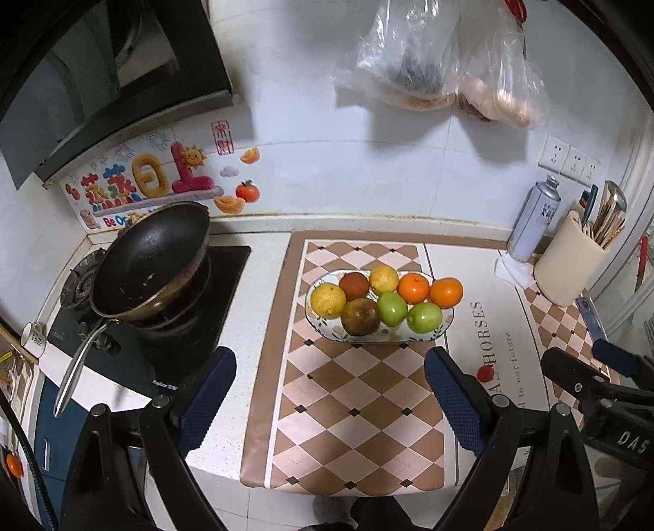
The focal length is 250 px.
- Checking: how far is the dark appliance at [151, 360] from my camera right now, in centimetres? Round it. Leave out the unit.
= 40
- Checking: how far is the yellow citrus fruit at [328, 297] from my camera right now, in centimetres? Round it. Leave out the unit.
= 41
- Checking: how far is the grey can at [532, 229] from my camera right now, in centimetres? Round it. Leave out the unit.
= 46
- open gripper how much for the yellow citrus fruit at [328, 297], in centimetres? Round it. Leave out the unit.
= 6
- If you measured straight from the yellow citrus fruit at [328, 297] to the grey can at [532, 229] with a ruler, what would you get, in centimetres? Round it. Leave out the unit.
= 53
